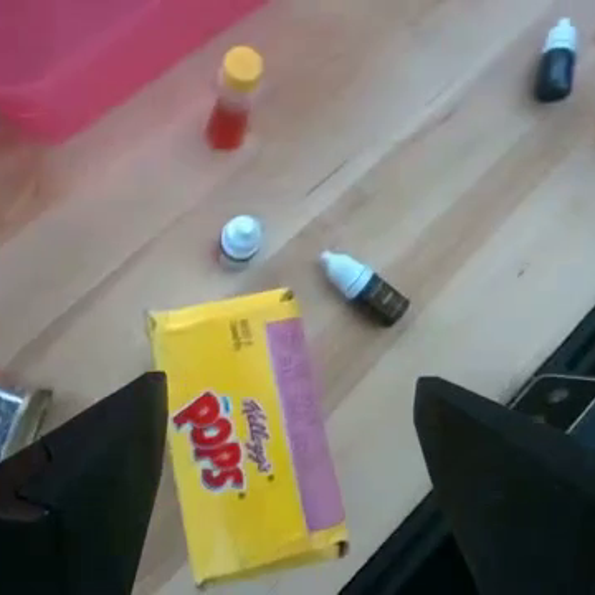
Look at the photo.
<question>Gripper aimed at the yellow cereal box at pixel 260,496, within 20 mm? Answer yes or no.</question>
<answer>no</answer>
<question>How far does the small dark bottle at pixel 554,83 sit to either side of the jaws?</question>
<answer>right: 160 mm</answer>
<question>What depth would a depth sensor at the camera report for the small dark bottle at pixel 554,83?</question>
<answer>roughly 292 mm</answer>
<question>wrist camera vertical offset from the gripper's centerline to the small dark bottle at pixel 554,83</question>
<answer>up: 69 mm</answer>
